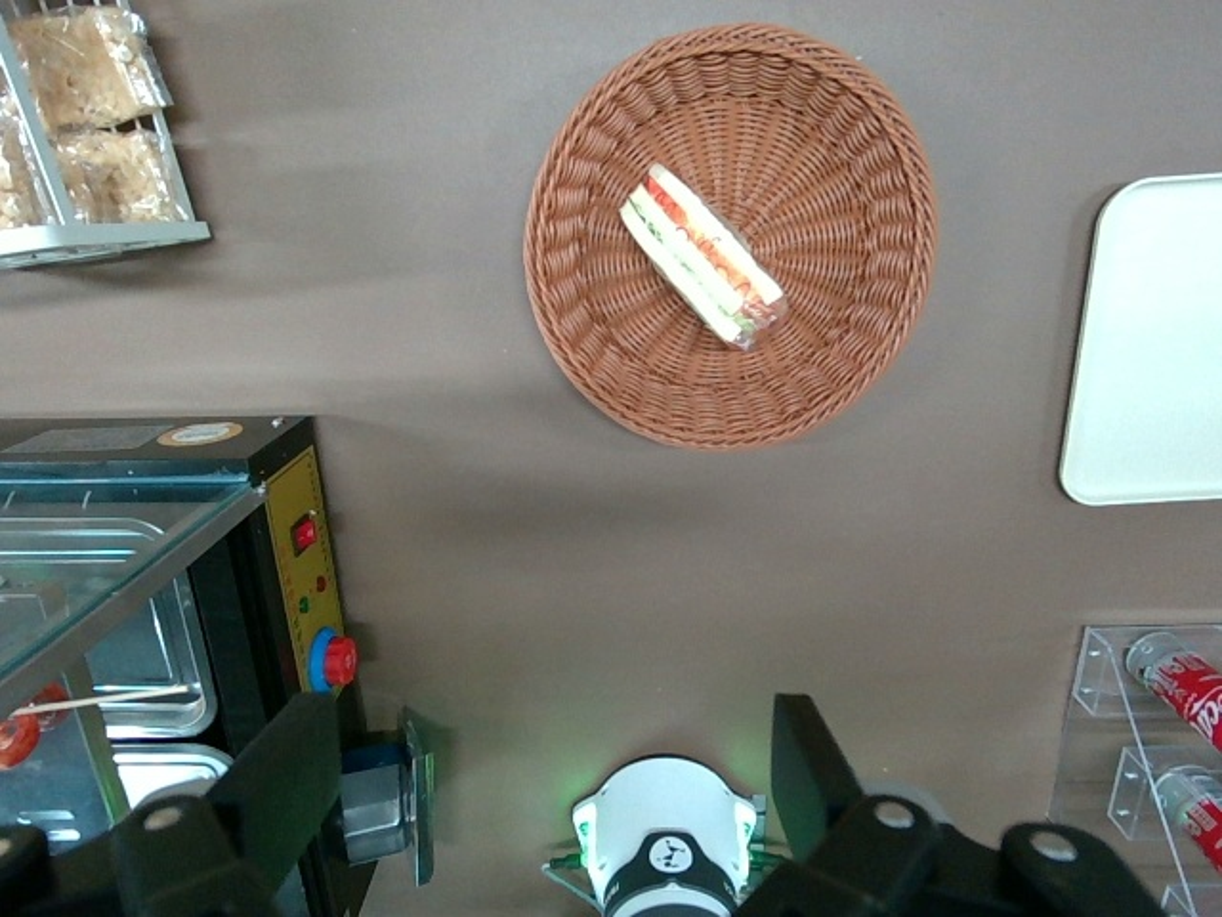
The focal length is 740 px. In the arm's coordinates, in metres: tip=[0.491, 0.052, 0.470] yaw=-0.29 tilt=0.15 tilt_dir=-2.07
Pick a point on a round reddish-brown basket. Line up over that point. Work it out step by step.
Round reddish-brown basket: at (631, 383)
Spot straight below the gripper: (615, 359)
Offset right in the image ≈ 0.013 m
Offset up in the image ≈ -0.018 m
Image right, in the arm's axes = (cos(yaw), sin(yaw)) = (cos(-0.29), sin(-0.29)) = (0.958, -0.286)
Image up, in the arm's axes = (-sin(yaw), cos(yaw)) = (0.286, 0.958)
Move = offset right · image right + offset up · image up = 0.013 · (0.958, -0.286) + (-0.018) · (0.286, 0.958) = (0.007, -0.021) m
Goal = tip + move = (0.491, 0.052) + (0.007, -0.021) = (0.498, 0.031) m
Length of the move = √(0.007² + (-0.021)²) = 0.022 m
Already lined up (within 0.02 m)? 0.022 ≥ 0.02, so no
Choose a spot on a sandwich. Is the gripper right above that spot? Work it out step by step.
Sandwich: at (705, 255)
Spot straight below the gripper: (615, 359)
Offset right in the image ≈ 0.063 m
Offset up in the image ≈ 0.082 m
Image right, in the arm's axes = (cos(yaw), sin(yaw)) = (cos(-0.29), sin(-0.29)) = (0.958, -0.286)
Image up, in the arm's axes = (-sin(yaw), cos(yaw)) = (0.286, 0.958)
Move = offset right · image right + offset up · image up = 0.063 · (0.958, -0.286) + 0.082 · (0.286, 0.958) = (0.084, 0.061) m
Goal = tip + move = (0.491, 0.052) + (0.084, 0.061) = (0.575, 0.113) m
Length of the move = √(0.084² + 0.061²) = 0.104 m
Lined up (within 0.02 m)? 0.104 ≥ 0.02, so no
